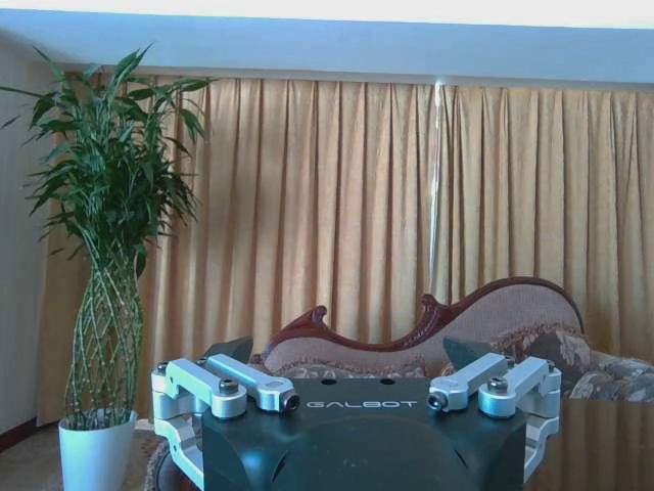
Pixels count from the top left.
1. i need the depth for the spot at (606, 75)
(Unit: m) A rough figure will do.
2.36
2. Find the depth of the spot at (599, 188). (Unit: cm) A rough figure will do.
269
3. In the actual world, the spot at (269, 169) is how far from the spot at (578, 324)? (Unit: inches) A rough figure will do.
79
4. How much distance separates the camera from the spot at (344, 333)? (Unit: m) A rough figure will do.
2.58
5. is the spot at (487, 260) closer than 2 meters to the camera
no
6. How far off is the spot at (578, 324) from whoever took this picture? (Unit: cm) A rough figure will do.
206
